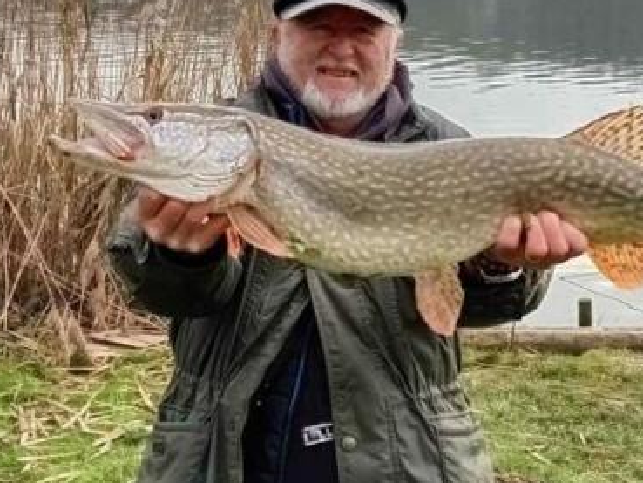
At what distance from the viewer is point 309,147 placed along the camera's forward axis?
227cm

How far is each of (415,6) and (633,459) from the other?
2166 cm

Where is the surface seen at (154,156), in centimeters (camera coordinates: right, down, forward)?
(-25, -13, 216)

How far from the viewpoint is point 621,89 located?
15.3 m

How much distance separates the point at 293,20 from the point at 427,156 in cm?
34

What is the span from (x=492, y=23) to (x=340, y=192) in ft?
70.1

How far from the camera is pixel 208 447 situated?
232 cm

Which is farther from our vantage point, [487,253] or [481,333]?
[481,333]

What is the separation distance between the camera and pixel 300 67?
8.04ft

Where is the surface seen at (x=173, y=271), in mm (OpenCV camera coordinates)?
(-230, 46, 2211)

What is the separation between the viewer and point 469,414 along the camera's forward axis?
2.44m

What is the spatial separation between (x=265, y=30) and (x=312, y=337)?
14.8ft

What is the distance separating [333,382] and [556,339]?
4618 millimetres

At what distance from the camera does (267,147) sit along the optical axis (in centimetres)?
223

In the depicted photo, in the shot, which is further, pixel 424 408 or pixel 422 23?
pixel 422 23

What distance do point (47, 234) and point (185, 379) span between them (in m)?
4.18

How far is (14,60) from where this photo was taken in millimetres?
6400

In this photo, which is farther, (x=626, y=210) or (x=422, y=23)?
(x=422, y=23)

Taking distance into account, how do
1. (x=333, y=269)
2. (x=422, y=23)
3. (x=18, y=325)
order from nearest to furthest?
(x=333, y=269) < (x=18, y=325) < (x=422, y=23)

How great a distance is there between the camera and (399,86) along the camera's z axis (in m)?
2.54

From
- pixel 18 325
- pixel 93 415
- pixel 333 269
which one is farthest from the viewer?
pixel 18 325

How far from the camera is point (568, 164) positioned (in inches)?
93.4

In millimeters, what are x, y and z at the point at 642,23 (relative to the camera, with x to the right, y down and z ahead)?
(5429, -3685, 23954)
